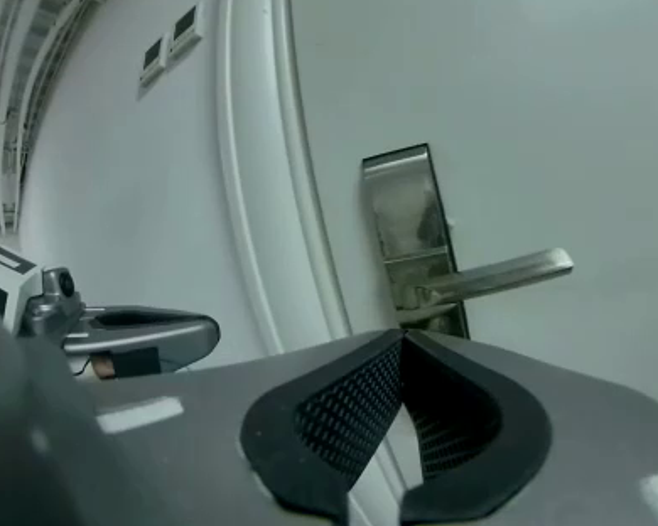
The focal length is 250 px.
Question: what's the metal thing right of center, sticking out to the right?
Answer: It's a lever-style door handle.

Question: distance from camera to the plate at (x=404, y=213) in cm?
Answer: approx. 22 cm

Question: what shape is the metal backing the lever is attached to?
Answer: a long rectangle

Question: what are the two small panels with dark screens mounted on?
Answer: They're mounted on the white wall, side by side.

